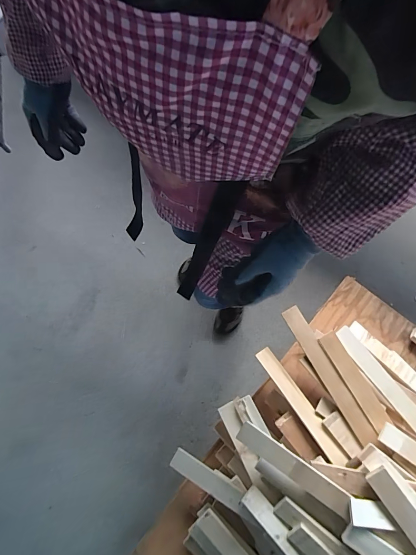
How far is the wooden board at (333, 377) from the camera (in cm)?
83.9
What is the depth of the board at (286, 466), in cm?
73.7
